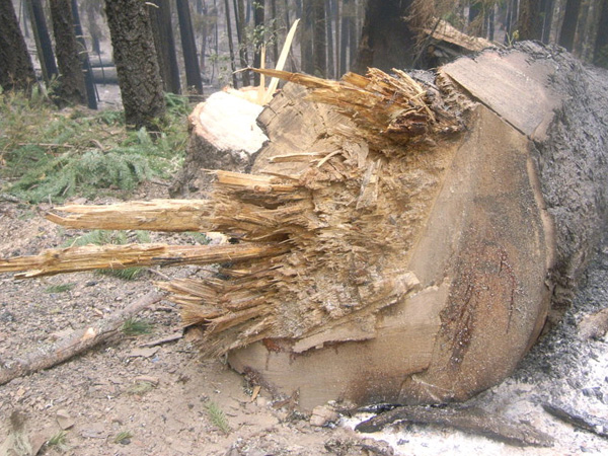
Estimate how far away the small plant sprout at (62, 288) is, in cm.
327.9
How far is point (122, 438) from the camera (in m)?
2.08
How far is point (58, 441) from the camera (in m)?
2.03
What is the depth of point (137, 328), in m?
2.84
